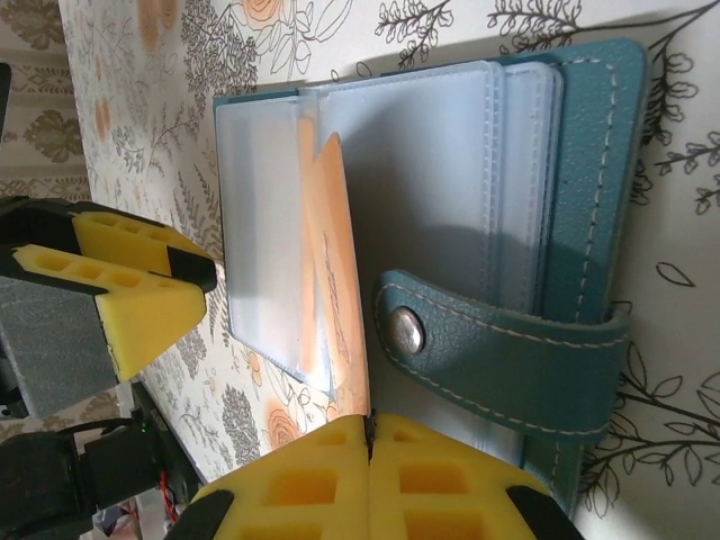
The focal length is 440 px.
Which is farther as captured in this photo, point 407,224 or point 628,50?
point 407,224

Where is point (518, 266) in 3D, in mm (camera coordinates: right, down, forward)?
(28, -1, 80)

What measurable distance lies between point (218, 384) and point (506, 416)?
0.741 ft

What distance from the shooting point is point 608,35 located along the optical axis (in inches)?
2.75

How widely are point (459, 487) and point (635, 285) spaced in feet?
0.15

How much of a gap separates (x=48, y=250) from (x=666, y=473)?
0.19 meters

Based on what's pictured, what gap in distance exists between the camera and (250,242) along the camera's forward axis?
0.547 ft

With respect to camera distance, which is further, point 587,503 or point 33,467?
point 33,467

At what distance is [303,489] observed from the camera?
71mm

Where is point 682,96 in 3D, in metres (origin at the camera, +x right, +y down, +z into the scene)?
(0.047, -0.025, 0.064)

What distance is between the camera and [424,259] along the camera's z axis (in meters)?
0.10

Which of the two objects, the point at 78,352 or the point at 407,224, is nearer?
the point at 407,224

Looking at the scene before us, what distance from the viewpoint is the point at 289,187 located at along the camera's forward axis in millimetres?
141

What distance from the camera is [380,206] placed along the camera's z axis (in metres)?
0.10

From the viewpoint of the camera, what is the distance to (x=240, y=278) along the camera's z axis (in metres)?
0.18

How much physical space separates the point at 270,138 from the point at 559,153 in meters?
0.10

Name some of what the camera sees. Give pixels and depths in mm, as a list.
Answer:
- card holder (596, 170): 67 mm

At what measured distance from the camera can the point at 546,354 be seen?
69 mm
